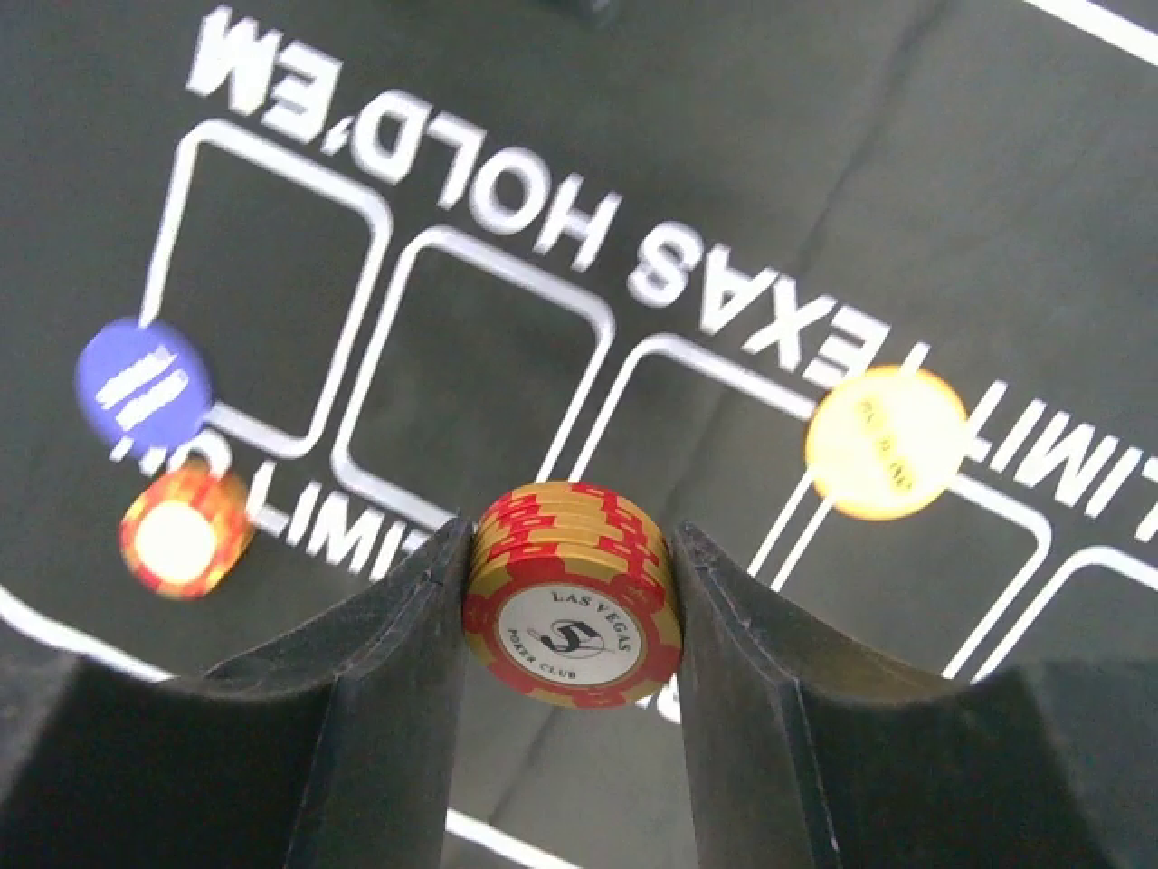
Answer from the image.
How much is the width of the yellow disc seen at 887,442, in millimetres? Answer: About 49 millimetres
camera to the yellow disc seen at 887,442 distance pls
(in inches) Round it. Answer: About 9 inches
